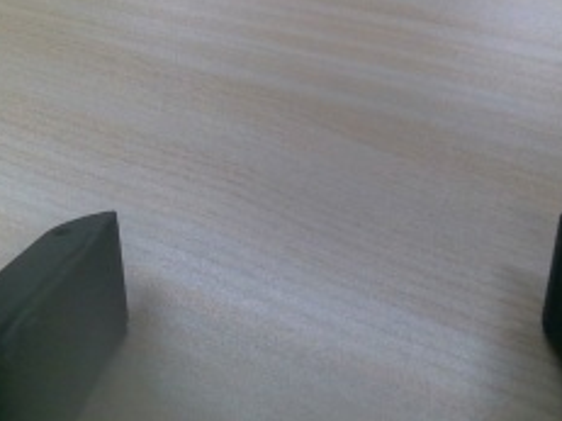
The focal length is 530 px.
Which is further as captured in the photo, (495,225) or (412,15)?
(412,15)

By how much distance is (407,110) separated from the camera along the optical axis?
12.5cm

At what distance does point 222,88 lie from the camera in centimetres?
12.9

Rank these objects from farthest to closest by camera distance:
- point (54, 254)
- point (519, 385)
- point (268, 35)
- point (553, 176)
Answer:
1. point (268, 35)
2. point (553, 176)
3. point (519, 385)
4. point (54, 254)

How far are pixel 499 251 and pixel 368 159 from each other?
34mm

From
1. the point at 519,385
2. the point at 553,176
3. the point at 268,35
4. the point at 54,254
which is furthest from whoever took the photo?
the point at 268,35

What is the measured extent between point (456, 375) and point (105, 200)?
7.9 cm

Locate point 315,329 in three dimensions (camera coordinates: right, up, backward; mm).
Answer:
(7, -23, -101)

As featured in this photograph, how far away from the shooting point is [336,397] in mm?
95

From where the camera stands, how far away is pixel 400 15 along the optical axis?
0.462ft

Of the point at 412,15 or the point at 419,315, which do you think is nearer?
the point at 419,315

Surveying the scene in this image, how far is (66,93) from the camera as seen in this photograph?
13.0 centimetres

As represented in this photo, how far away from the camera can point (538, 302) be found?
10.2cm

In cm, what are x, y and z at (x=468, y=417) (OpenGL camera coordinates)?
(3.3, -3.6, -9.3)

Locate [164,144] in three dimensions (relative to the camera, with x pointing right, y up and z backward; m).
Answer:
(-0.027, 0.015, -0.122)

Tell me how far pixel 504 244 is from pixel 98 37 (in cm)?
11.2

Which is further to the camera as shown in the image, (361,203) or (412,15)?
(412,15)

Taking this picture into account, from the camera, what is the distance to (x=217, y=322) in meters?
0.102

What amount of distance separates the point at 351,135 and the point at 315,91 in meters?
0.016

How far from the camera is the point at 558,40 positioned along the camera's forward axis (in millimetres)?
136

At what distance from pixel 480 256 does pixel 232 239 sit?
0.051 meters

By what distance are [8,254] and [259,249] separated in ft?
0.169

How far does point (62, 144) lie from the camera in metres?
0.122
